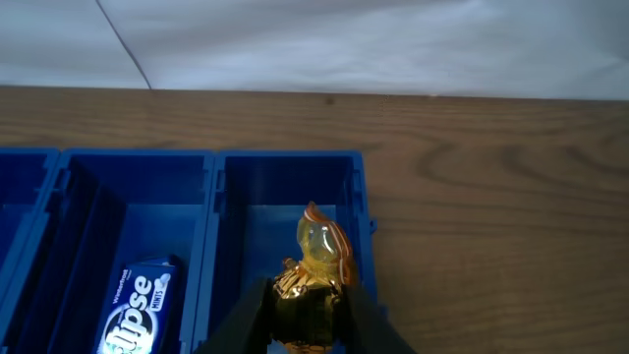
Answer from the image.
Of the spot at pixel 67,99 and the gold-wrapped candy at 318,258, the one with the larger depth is the spot at pixel 67,99.
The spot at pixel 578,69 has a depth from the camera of 31.7 cm.
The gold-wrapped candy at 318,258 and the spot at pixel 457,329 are 22.2 cm apart.
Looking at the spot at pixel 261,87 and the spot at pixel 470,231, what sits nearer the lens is the spot at pixel 470,231.
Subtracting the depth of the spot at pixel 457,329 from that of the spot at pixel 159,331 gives -5.9 cm.
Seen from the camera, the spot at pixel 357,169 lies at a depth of 21.8 cm.
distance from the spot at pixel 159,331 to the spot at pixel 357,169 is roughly 16.0 cm
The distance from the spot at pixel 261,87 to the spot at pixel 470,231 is 25.3 cm.
